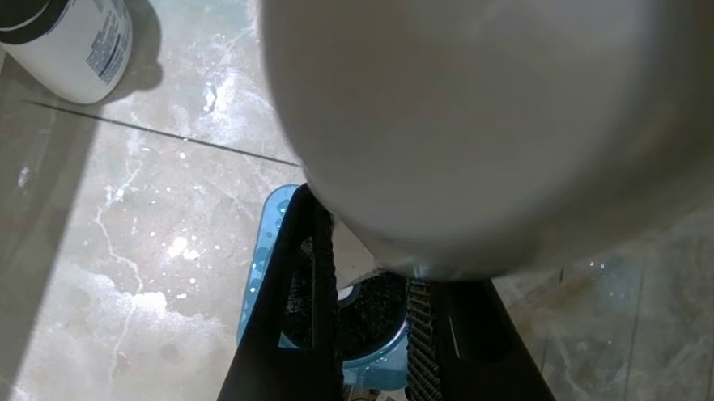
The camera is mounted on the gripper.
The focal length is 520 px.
1. From the camera's point of view, is the surface at [181, 342] or the white bottle near [55, 10] farther away?
The surface at [181, 342] is the farther one.
2. From the camera's point of view, is the dark bristles near [376, 308] or the surface at [211, 108] farther away?
The surface at [211, 108] is the farther one.
3. From the camera's point of view, is the surface at [216, 325] or the surface at [710, 278] farther away?
The surface at [710, 278] is the farther one.
4. From the camera's point of view, is the surface at [624, 376] or the surface at [82, 394] farther away?
The surface at [624, 376] is the farther one.
5. Depth estimate for the surface at [104, 157], please.
Looks like 42.6 cm.
6. Give an estimate of the distance between the dark bristles near [376, 308] and the white bottle near [55, 10].
Roughly 25.4 cm.
